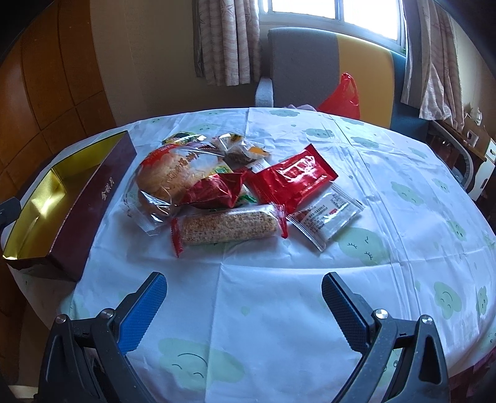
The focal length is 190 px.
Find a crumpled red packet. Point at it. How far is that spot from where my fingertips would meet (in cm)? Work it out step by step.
Where the fingertips would meet: at (245, 268), depth ~ 12.9 cm
Crumpled red packet: at (214, 191), depth ~ 17.0 cm
Ahead = object depth - fingertip depth = 17.0 - 12.9 = 4.1 cm
Right of the fingertips ~ -2.7 cm
Down from the fingertips ~ -5.9 cm
Total distance = sqrt(ahead**2 + right**2 + down**2) = sqrt(4.1**2 + (-2.7)**2 + (-5.9)**2) = 7.7 cm
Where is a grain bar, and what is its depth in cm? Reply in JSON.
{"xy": [229, 229], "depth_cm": 17.1}
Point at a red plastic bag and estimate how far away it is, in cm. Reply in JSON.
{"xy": [341, 99], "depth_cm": 53.4}
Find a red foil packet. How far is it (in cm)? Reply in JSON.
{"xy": [294, 177], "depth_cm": 21.7}
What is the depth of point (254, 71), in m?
0.900
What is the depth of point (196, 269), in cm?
16.5
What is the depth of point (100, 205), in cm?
20.7
